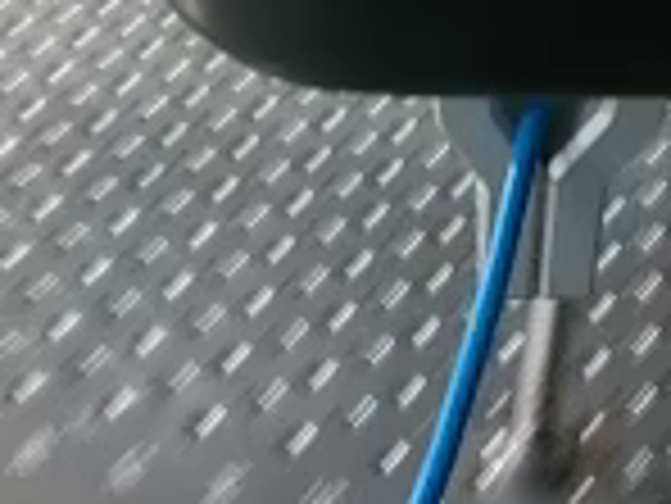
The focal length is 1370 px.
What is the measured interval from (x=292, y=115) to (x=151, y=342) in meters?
0.098

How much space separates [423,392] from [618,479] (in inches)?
1.84

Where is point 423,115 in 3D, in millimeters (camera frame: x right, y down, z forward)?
(25, -39, 391)

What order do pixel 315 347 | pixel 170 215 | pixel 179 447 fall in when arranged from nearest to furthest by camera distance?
pixel 179 447, pixel 315 347, pixel 170 215

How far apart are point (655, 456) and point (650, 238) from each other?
2.96 inches

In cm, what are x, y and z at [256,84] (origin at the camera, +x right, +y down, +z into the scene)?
(-2.3, -4.9, 40.0)

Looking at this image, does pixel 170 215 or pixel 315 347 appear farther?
pixel 170 215

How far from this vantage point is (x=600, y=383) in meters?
0.310

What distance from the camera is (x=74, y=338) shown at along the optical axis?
316 millimetres

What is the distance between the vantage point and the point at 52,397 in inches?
11.90

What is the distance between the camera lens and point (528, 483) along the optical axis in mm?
287

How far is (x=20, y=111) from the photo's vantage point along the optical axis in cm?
38.4

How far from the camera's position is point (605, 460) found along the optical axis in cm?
29.3

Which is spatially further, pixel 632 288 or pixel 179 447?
pixel 632 288

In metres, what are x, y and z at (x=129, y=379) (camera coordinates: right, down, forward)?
(-0.045, 0.028, 0.307)

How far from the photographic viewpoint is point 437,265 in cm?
34.0

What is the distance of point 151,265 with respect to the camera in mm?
337

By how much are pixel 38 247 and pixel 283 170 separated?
67 mm

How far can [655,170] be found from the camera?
37.5cm

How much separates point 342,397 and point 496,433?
0.035 m

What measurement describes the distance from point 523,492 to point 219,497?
0.062 m

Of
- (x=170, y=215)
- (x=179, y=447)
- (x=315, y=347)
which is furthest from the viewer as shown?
(x=170, y=215)
